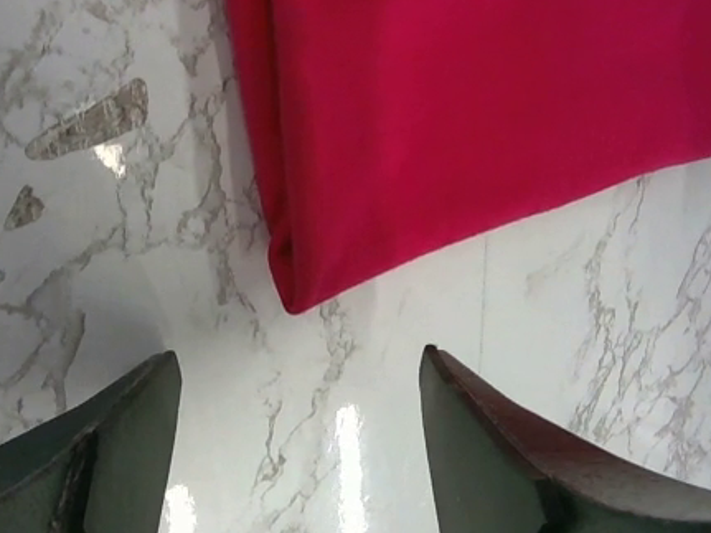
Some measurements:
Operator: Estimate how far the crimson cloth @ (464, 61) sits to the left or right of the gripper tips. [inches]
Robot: 1.6 inches right.
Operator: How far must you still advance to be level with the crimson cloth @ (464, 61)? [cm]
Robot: About 6.2 centimetres.
